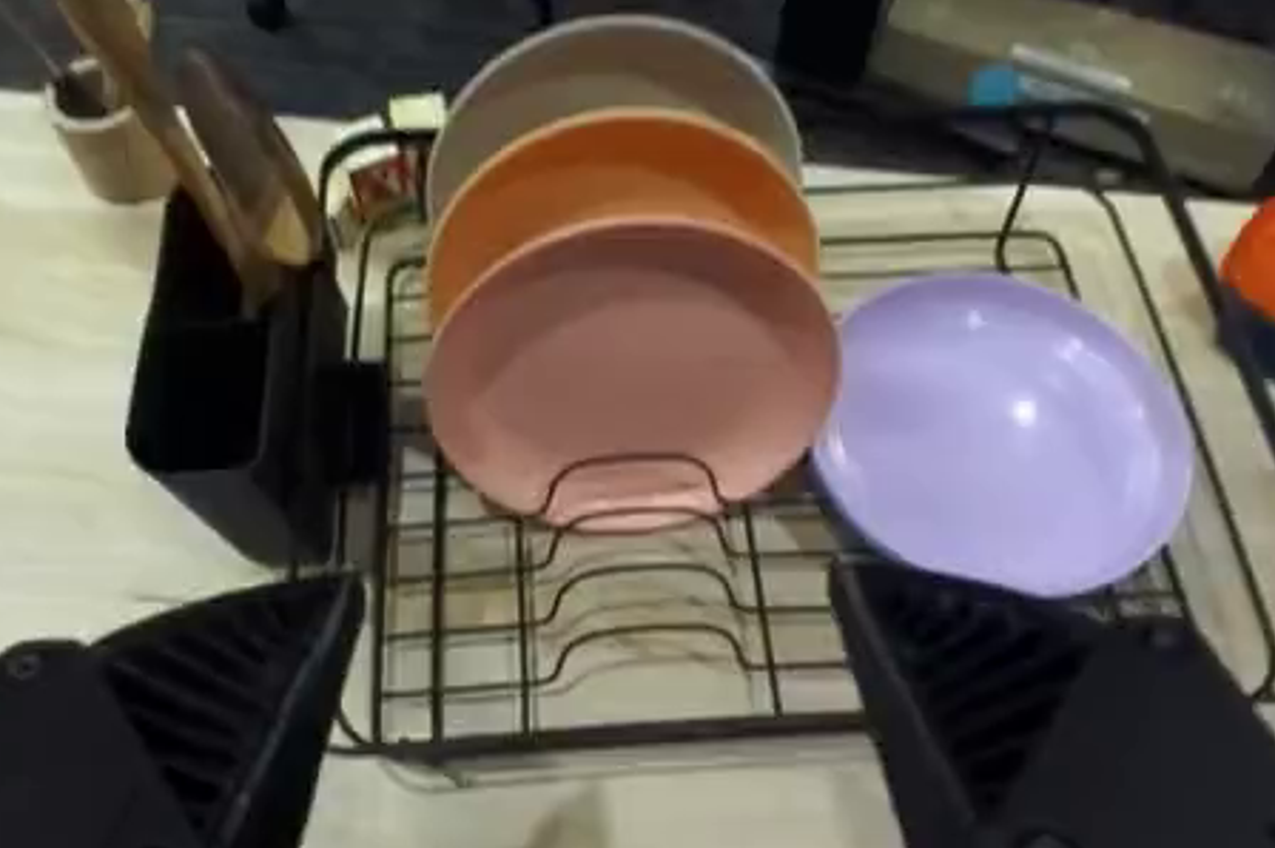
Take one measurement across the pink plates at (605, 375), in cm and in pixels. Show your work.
Actual size ≈ 17.4 cm
Edges: (428, 375), (838, 375)
Size in pixels = 838 − 428 = 410 px
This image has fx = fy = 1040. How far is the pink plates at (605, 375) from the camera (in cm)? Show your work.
Depth = focal length × actual size ÷ size in pixels = 1040 × 17.4 ÷ 410 = 44.1 cm
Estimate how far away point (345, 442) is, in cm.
48.7
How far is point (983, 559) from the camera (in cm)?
45.4
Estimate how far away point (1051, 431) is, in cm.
50.3
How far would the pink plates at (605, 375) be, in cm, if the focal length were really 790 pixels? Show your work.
Depth = focal length × actual size ÷ size in pixels = 790 × 17.4 ÷ 410 = 33.5 cm
